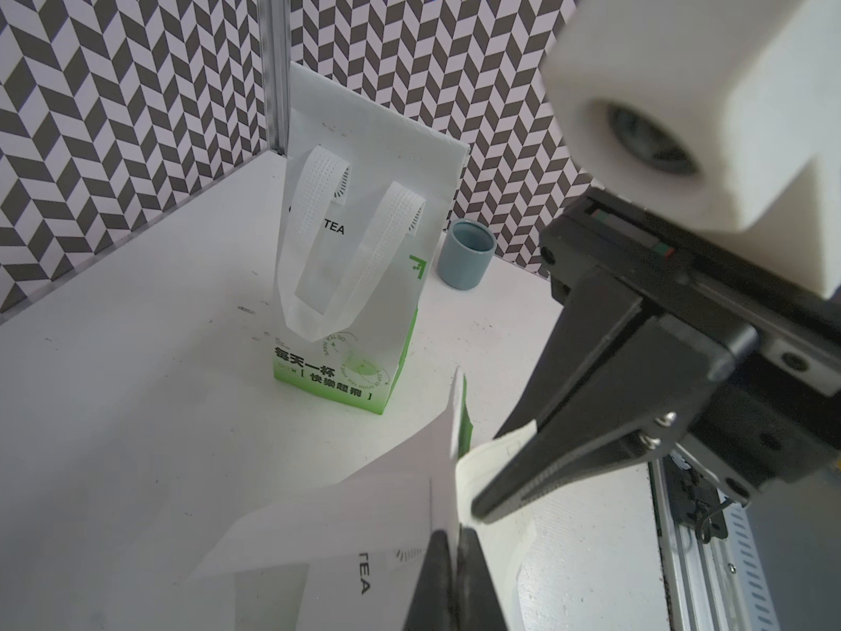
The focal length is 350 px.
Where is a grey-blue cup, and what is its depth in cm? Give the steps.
Location: (466, 254)
Edge pixels: (455, 288), (478, 222)
Size in the image = √((478 - 455)² + (288 - 222)²) = 70 px
True size ≈ 10.2 cm
Depth = focal length · true size / size in the image = 350 · 10.2 / 70 = 51.0 cm
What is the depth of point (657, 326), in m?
0.099
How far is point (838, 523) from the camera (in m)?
0.502
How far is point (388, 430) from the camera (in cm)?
38.1
